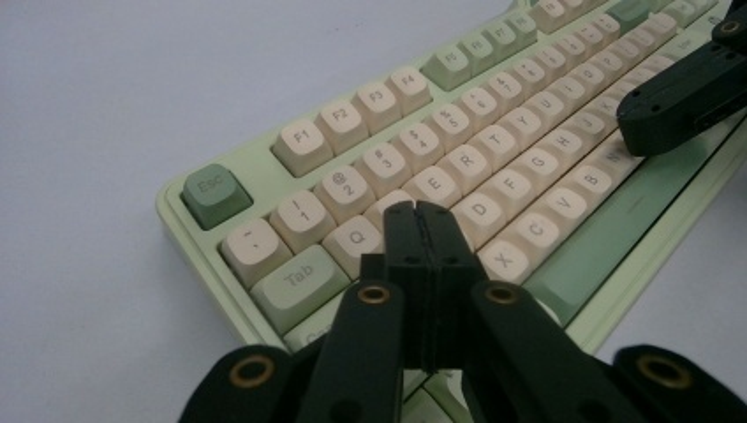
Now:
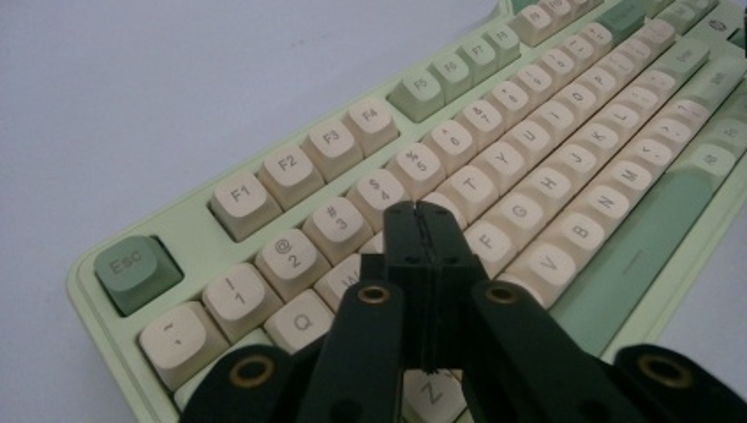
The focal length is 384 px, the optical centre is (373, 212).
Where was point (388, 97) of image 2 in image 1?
[421, 70]
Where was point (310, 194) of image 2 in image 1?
[358, 143]
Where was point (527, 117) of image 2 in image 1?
[544, 89]
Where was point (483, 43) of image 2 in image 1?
[505, 26]
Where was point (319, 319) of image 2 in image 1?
[371, 236]
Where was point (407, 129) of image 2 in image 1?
[439, 96]
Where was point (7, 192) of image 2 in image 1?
[86, 145]
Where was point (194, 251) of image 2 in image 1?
[261, 183]
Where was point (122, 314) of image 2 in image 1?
[204, 228]
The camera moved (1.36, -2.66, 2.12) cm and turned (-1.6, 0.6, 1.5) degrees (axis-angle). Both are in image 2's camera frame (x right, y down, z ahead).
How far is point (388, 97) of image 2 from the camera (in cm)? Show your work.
Match in image 1: (421, 70)
Lens distortion: small
Corrected for the turn = (421, 70) rotated by (1.6, -0.6, -1.5) degrees = (414, 57)
Parallax in y = 57 - 97 = -40 px
Pixels from centre = 57 - 212 = -155 px
Depth = (focal length × move down - pixels from centre × move ahead) / parallax = (384 × (-2.66) - (-155) × 2.12) / (-40) = (-1021.44 - (-328.6)) / (-40) = -692.84 / (-40) = 17.3 cm
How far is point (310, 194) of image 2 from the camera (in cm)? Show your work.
Match in image 1: (358, 143)
Lens distortion: small
Corrected for the turn = (358, 143) rotated by (1.6, -0.6, -1.5) degrees = (352, 132)
Parallax in y = 132 - 194 = -62 px
Pixels from centre = 132 - 212 = -80 px
Depth = (focal length × move down - pixels from centre × move ahead) / parallax = (384 × (-2.66) - (-80) × 2.12) / (-62) = (-1021.44 - (-169.6)) / (-62) = -851.84 / (-62) = 13.7 cm
